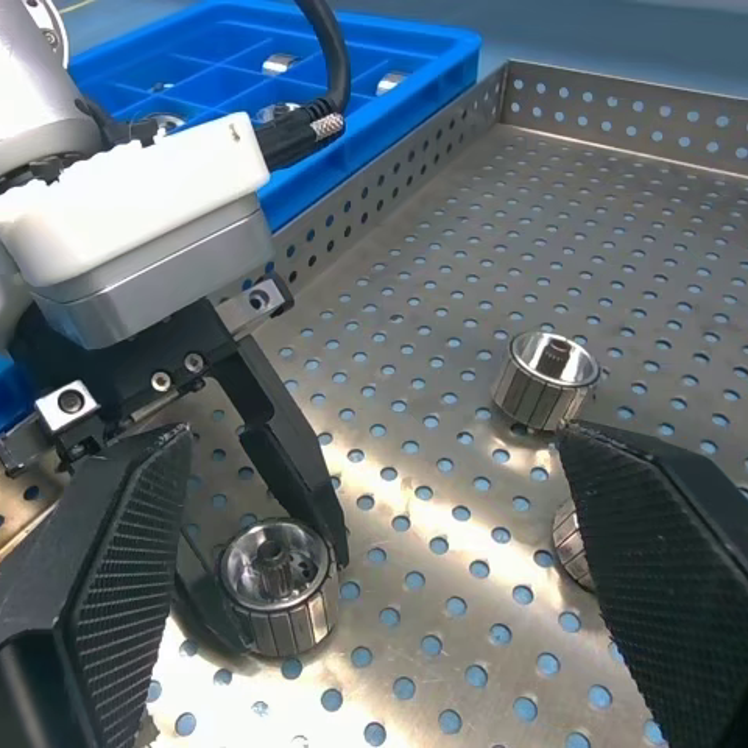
How wide does the metal roller at (547,377) measure? Measure in mm. Answer: 33 millimetres
I'd like the distance from the camera to the metal roller at (547,377). Measure in mm. Answer: 236 millimetres
